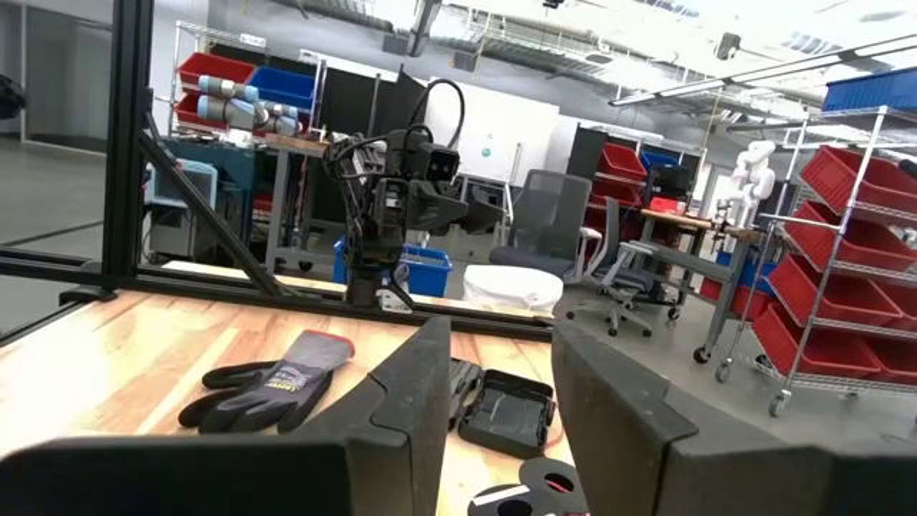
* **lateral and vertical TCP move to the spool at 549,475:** right by 6.4 cm / down by 25.4 cm
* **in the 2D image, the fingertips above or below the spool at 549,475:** above
